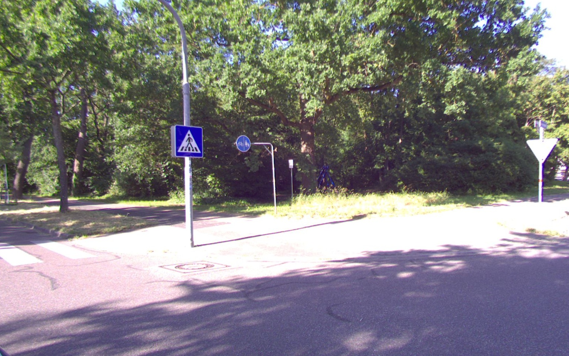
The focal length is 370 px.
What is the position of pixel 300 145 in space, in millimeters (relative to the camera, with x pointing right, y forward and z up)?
(1096, 24778, 2108)

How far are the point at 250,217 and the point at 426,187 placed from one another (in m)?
16.5

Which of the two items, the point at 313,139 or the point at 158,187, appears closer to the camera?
the point at 313,139

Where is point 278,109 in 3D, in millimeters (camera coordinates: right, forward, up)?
(-321, 20982, 3764)

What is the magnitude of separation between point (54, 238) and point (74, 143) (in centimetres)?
2975

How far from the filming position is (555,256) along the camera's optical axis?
7.27m

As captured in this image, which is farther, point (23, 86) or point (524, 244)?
point (23, 86)

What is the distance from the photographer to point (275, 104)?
66.0 feet

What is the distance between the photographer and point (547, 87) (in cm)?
3671

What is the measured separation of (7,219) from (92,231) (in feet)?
27.9

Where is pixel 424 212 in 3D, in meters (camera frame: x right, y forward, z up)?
(5.60, 14.52, -1.33)

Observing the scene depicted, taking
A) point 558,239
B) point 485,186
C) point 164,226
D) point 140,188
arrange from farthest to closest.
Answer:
point 140,188, point 485,186, point 164,226, point 558,239

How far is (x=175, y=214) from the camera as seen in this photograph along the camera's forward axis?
1738 cm

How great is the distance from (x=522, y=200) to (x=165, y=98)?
21222 mm

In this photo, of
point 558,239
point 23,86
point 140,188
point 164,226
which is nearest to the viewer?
point 558,239

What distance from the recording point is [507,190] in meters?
26.7

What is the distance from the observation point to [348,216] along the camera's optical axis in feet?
44.7

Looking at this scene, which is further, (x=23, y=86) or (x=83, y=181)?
(x=83, y=181)

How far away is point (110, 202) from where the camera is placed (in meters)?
26.8

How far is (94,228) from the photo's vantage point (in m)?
12.6

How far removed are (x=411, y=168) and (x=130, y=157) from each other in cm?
2035

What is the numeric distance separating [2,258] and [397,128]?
38.2 meters

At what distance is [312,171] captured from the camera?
21711mm
